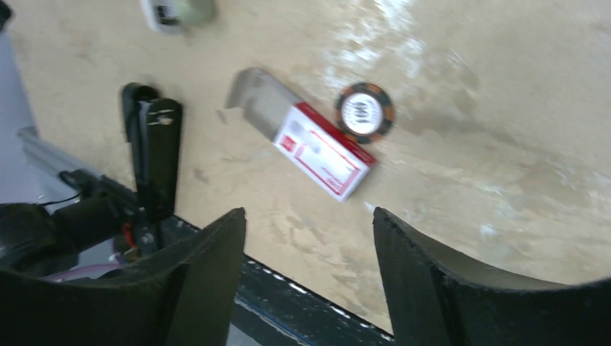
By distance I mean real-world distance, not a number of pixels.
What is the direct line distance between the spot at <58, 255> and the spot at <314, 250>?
Somewhere around 30.0 centimetres.
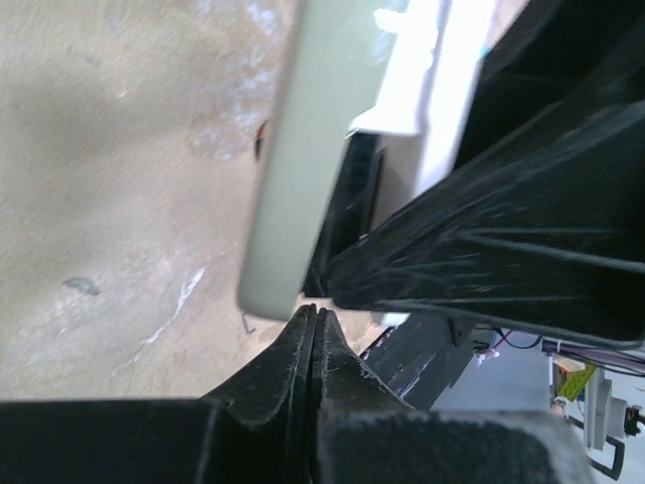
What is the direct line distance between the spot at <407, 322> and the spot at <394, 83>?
Somewhere around 31.9 centimetres.
